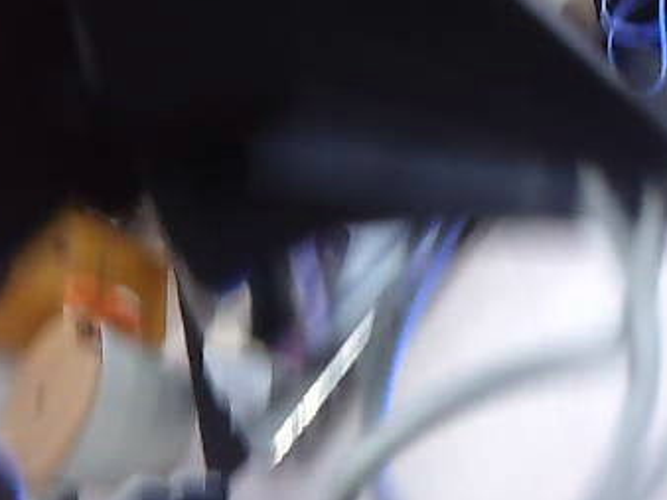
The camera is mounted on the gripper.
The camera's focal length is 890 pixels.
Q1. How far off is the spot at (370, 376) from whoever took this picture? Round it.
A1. 46 centimeters

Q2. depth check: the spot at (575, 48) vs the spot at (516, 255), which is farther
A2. The spot at (516, 255)

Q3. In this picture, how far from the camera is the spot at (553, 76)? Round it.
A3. 12 centimeters

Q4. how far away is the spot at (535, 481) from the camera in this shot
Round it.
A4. 37 centimeters

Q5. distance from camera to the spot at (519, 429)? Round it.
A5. 38 centimeters

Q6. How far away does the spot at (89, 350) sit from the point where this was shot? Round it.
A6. 54 centimeters

